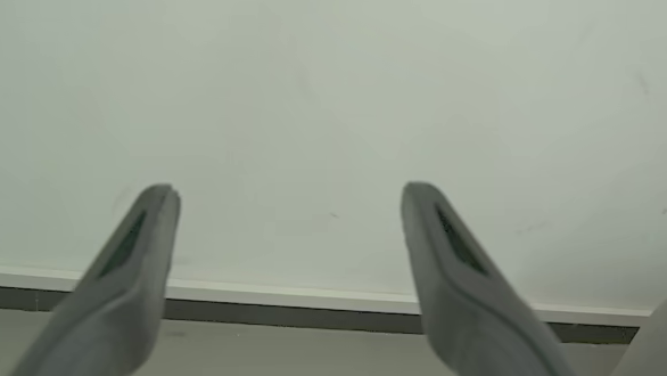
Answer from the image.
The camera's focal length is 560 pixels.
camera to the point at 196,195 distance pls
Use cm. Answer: About 70.0 cm
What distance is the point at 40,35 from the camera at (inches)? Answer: About 22.3 in
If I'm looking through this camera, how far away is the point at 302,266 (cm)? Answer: About 79.0 cm
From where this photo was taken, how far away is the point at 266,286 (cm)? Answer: About 79.5 cm
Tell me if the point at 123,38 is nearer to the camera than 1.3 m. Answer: Yes
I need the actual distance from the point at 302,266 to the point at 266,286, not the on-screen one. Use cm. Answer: About 5.9 cm
